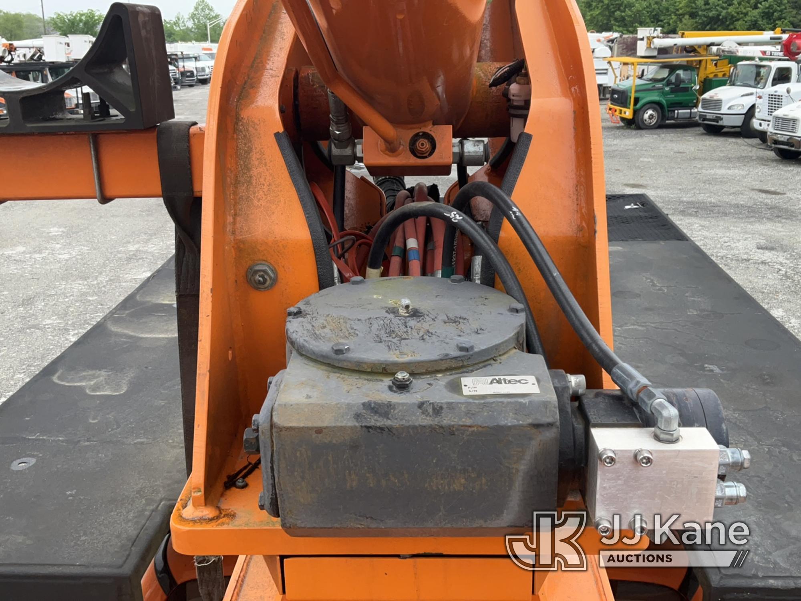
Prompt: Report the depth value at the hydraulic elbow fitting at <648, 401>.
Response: It's 1.124 m away.

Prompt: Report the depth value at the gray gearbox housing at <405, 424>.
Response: It's 1.116 m away.

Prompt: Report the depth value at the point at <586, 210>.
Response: It's 1.495 m away.

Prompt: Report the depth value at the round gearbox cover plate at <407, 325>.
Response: It's 1.247 m away.

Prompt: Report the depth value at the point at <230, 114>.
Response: It's 1.539 m away.

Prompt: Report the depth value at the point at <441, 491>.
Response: It's 1.141 m away.

